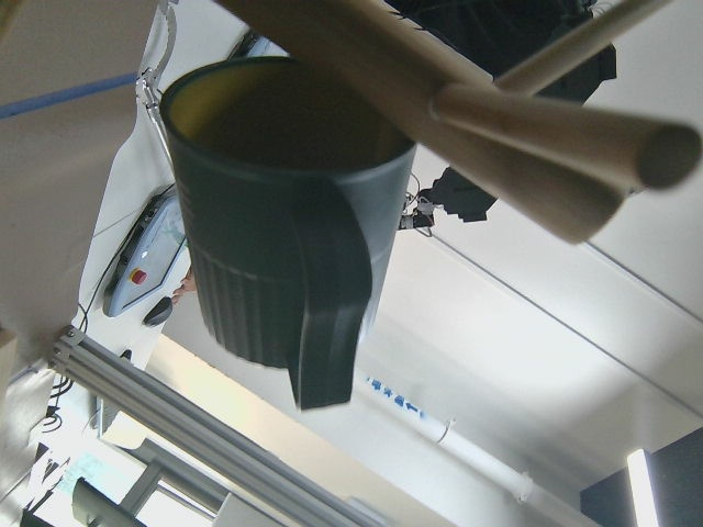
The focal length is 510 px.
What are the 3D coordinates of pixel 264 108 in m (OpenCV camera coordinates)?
(-0.033, -0.059, 0.191)

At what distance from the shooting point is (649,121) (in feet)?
0.27

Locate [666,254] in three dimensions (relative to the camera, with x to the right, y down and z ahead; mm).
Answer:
(1406, -55, 2283)

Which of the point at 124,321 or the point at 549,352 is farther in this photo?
the point at 549,352

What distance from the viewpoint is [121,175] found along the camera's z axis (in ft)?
2.56

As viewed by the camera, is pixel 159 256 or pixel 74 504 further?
pixel 74 504

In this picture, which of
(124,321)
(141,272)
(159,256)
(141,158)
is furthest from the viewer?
(124,321)

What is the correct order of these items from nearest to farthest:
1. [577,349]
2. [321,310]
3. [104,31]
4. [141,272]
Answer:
[321,310]
[104,31]
[141,272]
[577,349]

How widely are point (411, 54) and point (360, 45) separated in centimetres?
1.4

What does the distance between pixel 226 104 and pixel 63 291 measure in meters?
0.50

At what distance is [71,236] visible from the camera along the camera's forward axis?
0.53 m

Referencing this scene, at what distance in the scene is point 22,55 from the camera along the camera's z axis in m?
0.32

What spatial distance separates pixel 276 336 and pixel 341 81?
0.09m

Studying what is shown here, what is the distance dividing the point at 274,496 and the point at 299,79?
621mm

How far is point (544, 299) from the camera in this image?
2.58 metres

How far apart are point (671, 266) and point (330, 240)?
2605 millimetres

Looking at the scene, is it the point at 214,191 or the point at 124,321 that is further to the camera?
the point at 124,321

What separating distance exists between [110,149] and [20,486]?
2.447 feet

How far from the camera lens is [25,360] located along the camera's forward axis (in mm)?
606

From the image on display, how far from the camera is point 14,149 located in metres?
0.37

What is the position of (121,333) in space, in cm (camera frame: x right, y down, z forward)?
(-58.5, 16.9, 129.6)

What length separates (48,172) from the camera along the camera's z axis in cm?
42.6

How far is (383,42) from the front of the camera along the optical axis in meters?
0.14
